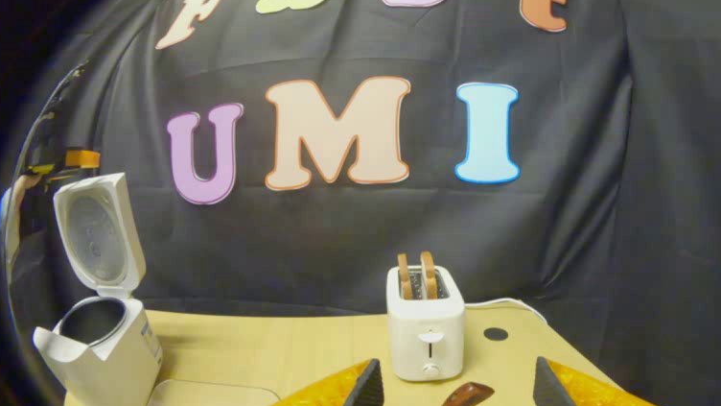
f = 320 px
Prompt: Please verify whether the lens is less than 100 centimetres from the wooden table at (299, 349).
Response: yes

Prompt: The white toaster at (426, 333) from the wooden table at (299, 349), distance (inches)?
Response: 12.0 inches

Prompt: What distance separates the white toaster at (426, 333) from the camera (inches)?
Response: 16.3 inches

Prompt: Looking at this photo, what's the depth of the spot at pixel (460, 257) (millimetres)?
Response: 763 millimetres

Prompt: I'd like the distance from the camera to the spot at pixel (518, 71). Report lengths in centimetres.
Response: 74.0 centimetres

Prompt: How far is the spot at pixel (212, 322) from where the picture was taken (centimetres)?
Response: 68.1 centimetres

